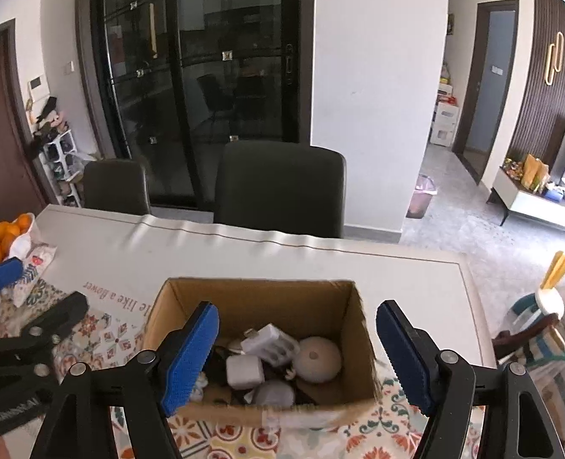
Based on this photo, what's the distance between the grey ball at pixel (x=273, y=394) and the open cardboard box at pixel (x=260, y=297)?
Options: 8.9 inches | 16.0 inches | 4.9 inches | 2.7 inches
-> 4.9 inches
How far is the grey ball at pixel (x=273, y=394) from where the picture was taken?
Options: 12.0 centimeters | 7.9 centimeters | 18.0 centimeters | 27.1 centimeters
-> 27.1 centimeters
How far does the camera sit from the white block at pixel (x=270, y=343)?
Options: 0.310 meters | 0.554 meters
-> 0.310 meters
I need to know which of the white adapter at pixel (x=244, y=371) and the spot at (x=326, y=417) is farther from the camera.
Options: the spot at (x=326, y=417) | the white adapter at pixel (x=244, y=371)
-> the white adapter at pixel (x=244, y=371)
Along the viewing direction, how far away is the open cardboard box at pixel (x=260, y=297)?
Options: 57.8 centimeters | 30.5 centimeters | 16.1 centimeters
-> 30.5 centimeters
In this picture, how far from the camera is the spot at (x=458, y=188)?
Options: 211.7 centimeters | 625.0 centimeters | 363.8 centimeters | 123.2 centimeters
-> 211.7 centimeters
